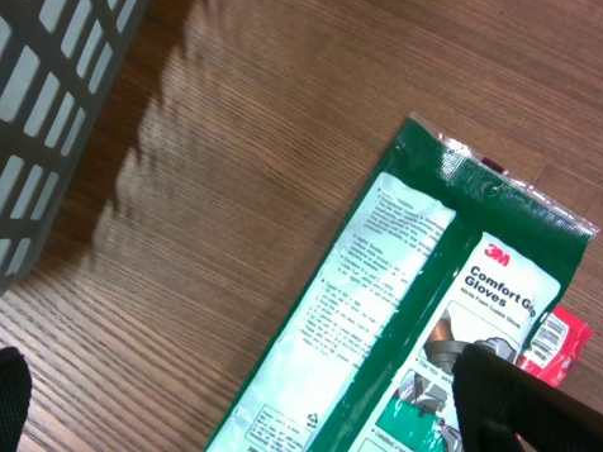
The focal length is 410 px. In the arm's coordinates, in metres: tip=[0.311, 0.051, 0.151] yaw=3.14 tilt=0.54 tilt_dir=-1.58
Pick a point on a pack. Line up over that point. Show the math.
Pack: at (444, 272)
Where the gripper would land: (242, 302)
Gap right in the image ≈ 0.120 m
Gap up in the image ≈ 0.019 m
Image right, in the arm's axes = (cos(yaw), sin(yaw)) = (cos(3.14), sin(3.14)) = (-1.000, 0.002)
Image up, in the arm's axes = (-sin(yaw), cos(yaw)) = (-0.002, -1.000)
Move = gap right × image right + gap up × image up = 0.120 × (-1.000, 0.002) + 0.019 × (-0.002, -1.000) = (-0.120, -0.019) m
Goal = tip + move = (0.311, 0.051) + (-0.120, -0.019) = (0.191, 0.032) m
Distance to move = √((-0.120)² + (-0.019)²) = 0.121 m
Lined up before the move (within 0.02 m)? 0.121 ≥ 0.02, so no
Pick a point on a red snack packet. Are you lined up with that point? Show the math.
Red snack packet: at (549, 358)
Where the gripper would land: (242, 302)
Gap right in the image ≈ 0.187 m
Gap up in the image ≈ -0.033 m
Image right, in the arm's axes = (cos(yaw), sin(yaw)) = (cos(3.14), sin(3.14)) = (-1.000, 0.002)
Image up, in the arm's axes = (-sin(yaw), cos(yaw)) = (-0.002, -1.000)
Move = gap right × image right + gap up × image up = 0.187 × (-1.000, 0.002) + (-0.033) × (-0.002, -1.000) = (-0.187, 0.033) m
Goal = tip + move = (0.311, 0.051) + (-0.187, 0.033) = (0.124, 0.084) m
Distance to move = √((-0.187)² + 0.033²) = 0.190 m
Lined up (within 0.02 m)? 0.190 ≥ 0.02, so no
